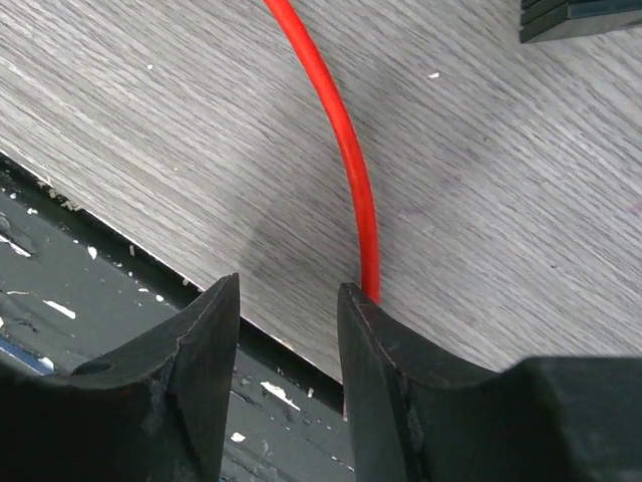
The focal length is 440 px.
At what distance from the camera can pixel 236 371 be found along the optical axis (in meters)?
0.17

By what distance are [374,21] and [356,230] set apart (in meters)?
0.07

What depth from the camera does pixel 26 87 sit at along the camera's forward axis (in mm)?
146

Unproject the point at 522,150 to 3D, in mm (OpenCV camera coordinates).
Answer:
(64, -29, 142)

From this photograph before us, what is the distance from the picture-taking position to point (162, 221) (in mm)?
156

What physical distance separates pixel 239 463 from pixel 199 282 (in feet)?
0.27

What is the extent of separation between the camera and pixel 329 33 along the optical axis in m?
0.14

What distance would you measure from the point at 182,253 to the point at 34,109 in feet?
0.24

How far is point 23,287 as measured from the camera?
6.52 inches

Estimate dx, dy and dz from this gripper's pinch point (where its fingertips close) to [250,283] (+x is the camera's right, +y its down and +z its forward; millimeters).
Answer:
(-13, -1, 11)

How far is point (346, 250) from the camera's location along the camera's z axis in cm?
15.4

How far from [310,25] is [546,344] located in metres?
0.14

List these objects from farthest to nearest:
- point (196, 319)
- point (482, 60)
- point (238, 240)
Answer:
point (238, 240) > point (482, 60) > point (196, 319)

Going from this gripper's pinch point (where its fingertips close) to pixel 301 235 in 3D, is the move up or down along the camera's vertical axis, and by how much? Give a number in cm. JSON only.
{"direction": "up", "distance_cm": 1.9}

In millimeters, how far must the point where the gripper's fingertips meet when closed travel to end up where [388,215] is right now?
44

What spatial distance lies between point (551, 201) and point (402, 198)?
0.155 ft

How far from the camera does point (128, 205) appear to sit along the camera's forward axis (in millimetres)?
155

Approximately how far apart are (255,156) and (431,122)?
5.9 centimetres

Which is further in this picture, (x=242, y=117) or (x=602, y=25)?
(x=242, y=117)

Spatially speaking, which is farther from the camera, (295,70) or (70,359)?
(70,359)

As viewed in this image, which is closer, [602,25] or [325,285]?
[602,25]

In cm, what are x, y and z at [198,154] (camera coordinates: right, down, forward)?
(-4.3, -3.0, 14.9)

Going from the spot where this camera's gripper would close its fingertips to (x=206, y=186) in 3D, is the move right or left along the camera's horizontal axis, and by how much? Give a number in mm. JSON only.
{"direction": "left", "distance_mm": 28}

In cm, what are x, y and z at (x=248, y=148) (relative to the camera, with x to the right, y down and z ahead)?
(-2.5, -3.2, 14.7)

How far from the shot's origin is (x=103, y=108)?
147 millimetres

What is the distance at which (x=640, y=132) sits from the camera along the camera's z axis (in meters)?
0.14

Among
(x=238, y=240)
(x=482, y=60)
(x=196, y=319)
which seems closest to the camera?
(x=196, y=319)
